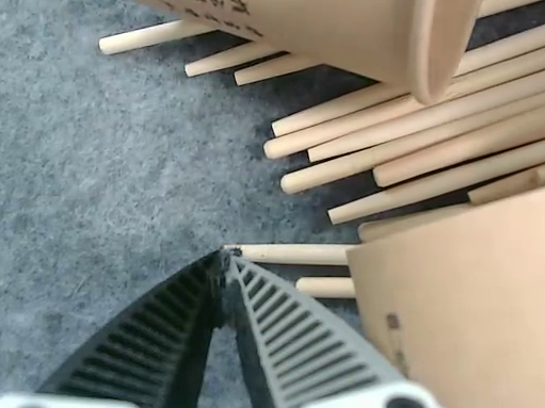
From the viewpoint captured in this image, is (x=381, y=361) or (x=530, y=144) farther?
(x=530, y=144)

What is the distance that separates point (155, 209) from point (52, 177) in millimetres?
39

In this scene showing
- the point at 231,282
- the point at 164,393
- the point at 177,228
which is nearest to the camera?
the point at 164,393

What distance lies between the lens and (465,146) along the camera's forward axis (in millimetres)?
132

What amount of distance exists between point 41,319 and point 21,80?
8.3cm

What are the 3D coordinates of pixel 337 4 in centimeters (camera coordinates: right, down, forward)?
(1.2, -3.6, 8.7)

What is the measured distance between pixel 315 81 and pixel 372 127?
0.92 inches

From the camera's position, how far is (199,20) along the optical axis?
12.1 cm

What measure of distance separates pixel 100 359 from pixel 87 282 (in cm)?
6.8

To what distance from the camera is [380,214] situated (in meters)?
0.14

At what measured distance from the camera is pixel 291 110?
0.14 meters

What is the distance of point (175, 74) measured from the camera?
0.507 feet

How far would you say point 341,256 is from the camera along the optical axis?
0.437 ft

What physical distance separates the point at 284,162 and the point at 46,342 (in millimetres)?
94

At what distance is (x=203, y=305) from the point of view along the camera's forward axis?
0.11 meters

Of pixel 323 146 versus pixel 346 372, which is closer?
pixel 346 372

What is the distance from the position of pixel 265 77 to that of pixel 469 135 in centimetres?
6.1

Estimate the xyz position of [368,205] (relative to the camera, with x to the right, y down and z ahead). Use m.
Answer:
(0.027, 0.000, 0.134)

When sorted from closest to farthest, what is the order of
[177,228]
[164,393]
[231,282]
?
[164,393] → [231,282] → [177,228]

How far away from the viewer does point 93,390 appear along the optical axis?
83mm

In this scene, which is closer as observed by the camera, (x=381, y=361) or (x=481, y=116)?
(x=381, y=361)

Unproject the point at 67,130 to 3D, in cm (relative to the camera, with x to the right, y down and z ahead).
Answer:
(-6.9, -2.5, 16.0)

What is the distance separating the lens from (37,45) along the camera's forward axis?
167 millimetres
